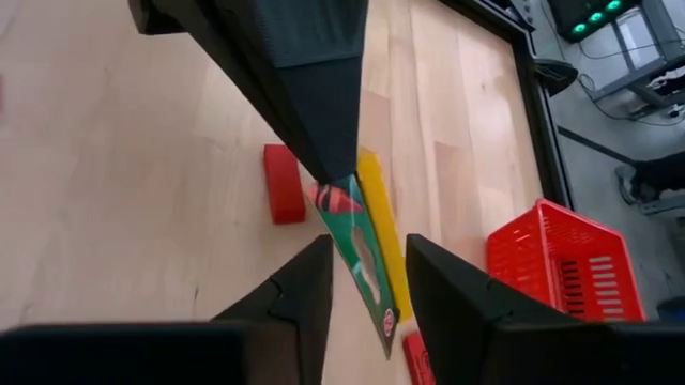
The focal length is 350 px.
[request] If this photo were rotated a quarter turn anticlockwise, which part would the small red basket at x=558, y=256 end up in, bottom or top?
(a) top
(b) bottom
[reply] a
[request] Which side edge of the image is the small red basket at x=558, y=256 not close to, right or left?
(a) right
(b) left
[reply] b
